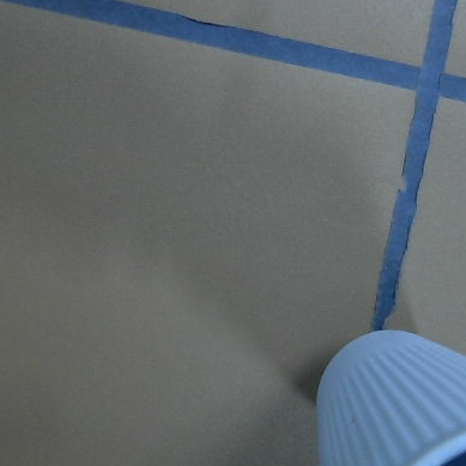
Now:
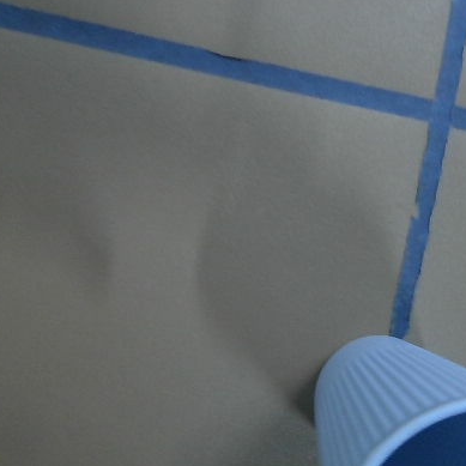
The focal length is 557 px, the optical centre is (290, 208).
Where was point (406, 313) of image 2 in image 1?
[392, 290]
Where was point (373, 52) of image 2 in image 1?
[358, 17]
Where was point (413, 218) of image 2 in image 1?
[400, 191]
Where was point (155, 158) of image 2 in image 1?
[131, 128]
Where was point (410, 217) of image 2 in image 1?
[396, 189]
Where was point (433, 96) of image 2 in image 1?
[421, 64]
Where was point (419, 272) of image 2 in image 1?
[407, 247]
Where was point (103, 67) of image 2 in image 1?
[77, 34]
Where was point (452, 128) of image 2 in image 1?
[441, 97]
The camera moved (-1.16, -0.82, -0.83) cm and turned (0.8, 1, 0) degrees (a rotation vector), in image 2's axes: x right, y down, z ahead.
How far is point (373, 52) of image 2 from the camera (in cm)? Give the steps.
Same point in image 1: (358, 17)
Lens distortion: small
With the camera's turn undone = (358, 17) rotated by (-0.8, -1, 0) degrees = (348, 26)
Shift in y = 26 - 52 = -26 px
Pixels from centre = 26 - 208 = -182 px
Depth = (focal length · move down - pixels from centre · move ahead) / shift = (557 · (-0.82) - (-182) · (-0.83)) / (-26) = (-456.74 - 151.06) / (-26) = -607.8 / (-26) = 23.4 cm
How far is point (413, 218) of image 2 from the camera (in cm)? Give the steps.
Same point in image 1: (400, 191)
Lens distortion: small
With the camera's turn undone = (400, 191) rotated by (-0.8, -1, 0) degrees = (390, 199)
Shift in x = 390 - 413 = -23 px
Pixels from centre = 390 - 290 = 100 px
Depth = (focal length · move right - pixels from centre · move ahead) / shift = (557 · (-1.16) - 100 · (-0.83)) / (-23) = (-646.12 - (-83)) / (-23) = -563.12 / (-23) = 24.5 cm
